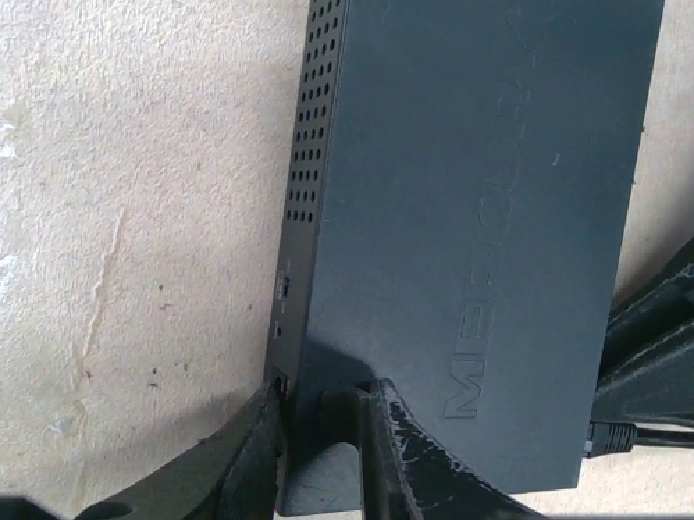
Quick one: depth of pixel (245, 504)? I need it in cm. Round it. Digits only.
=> 9
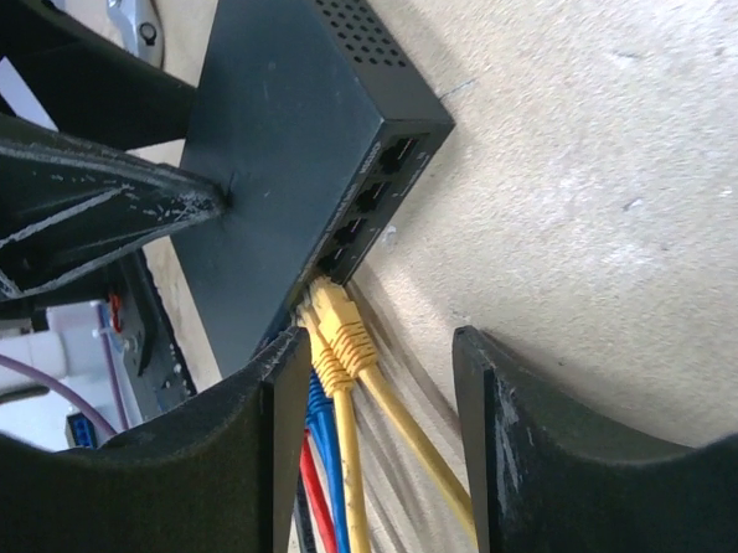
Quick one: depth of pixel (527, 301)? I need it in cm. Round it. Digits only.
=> 13
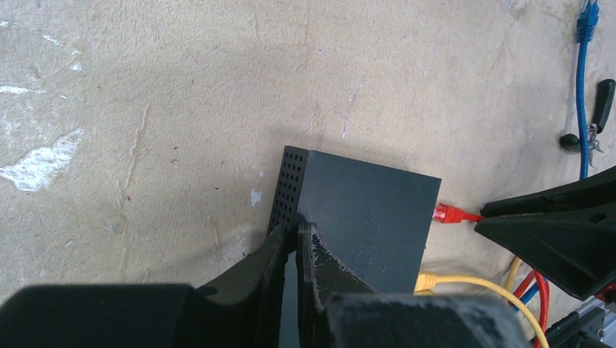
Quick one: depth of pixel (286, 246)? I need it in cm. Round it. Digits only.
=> 14
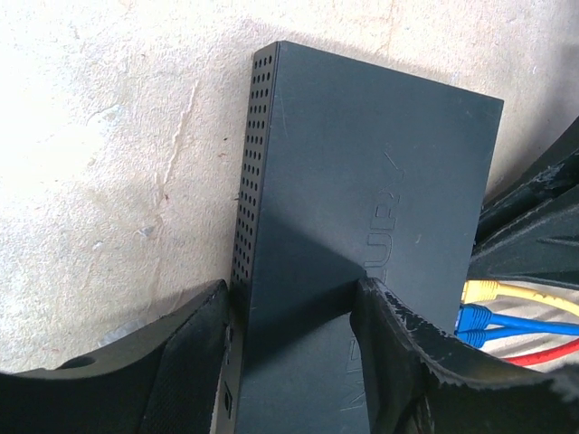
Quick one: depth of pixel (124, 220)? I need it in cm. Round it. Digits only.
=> 13
